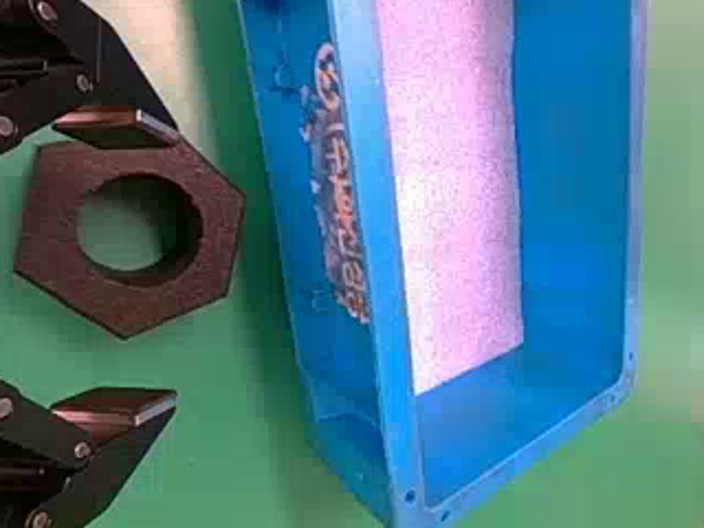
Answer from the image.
For this image, determine the depth of the spot at pixel (531, 471). Reply in plain English.
From where the picture was taken, the spot at pixel (531, 471) is about 0.476 m away.
How much more distant from the viewpoint is the spot at pixel (551, 485) than the spot at pixel (533, 401)? Reply in plain English.
From the camera, the spot at pixel (551, 485) is more distant than the spot at pixel (533, 401) by 0.158 m.
Compute the depth of the spot at pixel (258, 64) in camera coordinates. Reply in plain English.
The spot at pixel (258, 64) is at a depth of 0.266 m.
Are the camera and the spot at pixel (656, 368) separated by more than 0.25 m? Write 1 for yes and 0 for no.
1
